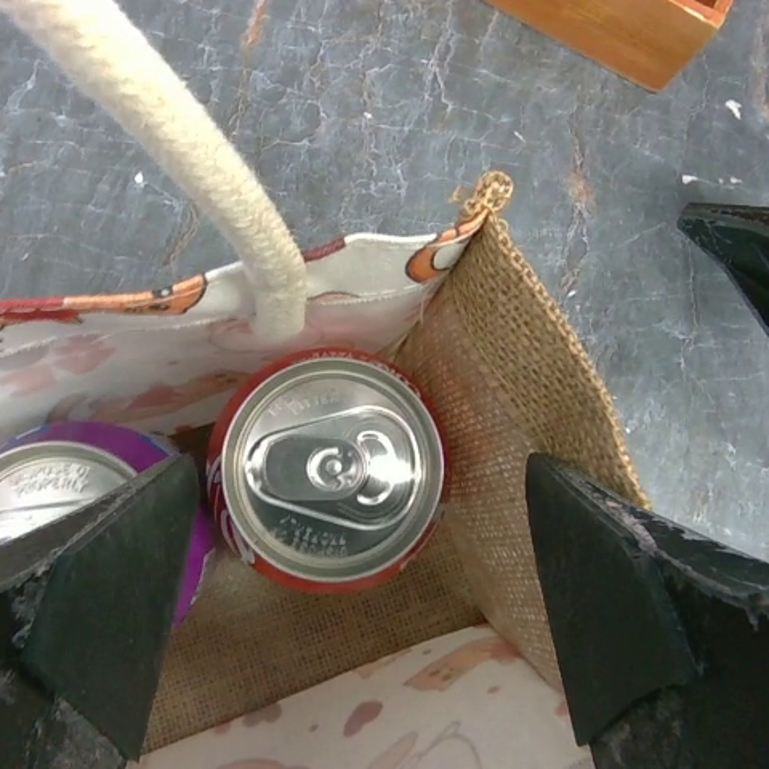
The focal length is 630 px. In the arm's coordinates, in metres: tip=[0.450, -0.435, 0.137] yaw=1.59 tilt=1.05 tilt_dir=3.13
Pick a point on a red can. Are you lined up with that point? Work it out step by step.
Red can: at (327, 444)
Going straight down, the gripper lands at: (356, 464)
Error right in the picture ≈ -0.007 m
Error up in the picture ≈ 0.004 m
Picture right, in the arm's axes = (cos(yaw), sin(yaw)) = (cos(1.59), sin(1.59)) = (-0.019, 1.000)
Picture up, in the arm's axes = (-sin(yaw), cos(yaw)) = (-1.000, -0.019)
Move = error right × picture right + error up × picture up = -0.007 × (-0.019, 1.000) + 0.004 × (-1.000, -0.019) = (-0.004, -0.007) m
New position = tip + move = (0.450, -0.435) + (-0.004, -0.007) = (0.446, -0.442) m
Distance to move = √((-0.004)² + (-0.007)²) = 0.008 m
Lined up (within 0.02 m)? 0.008 < 0.02, so yes
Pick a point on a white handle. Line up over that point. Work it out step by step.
White handle: at (88, 36)
Going straight down, the gripper lands at: (356, 464)
Error right in the picture ≈ -0.034 m
Error up in the picture ≈ 0.043 m
Picture right, in the arm's axes = (cos(yaw), sin(yaw)) = (cos(1.59), sin(1.59)) = (-0.019, 1.000)
Picture up, in the arm's axes = (-sin(yaw), cos(yaw)) = (-1.000, -0.019)
Move = error right × picture right + error up × picture up = -0.034 × (-0.019, 1.000) + 0.043 × (-1.000, -0.019) = (-0.042, -0.035) m
New position = tip + move = (0.450, -0.435) + (-0.042, -0.035) = (0.408, -0.470) m
Distance to move = √((-0.042)² + (-0.035)²) = 0.055 m
Lined up to begin with (within 0.02 m)? 0.055 ≥ 0.02, so no
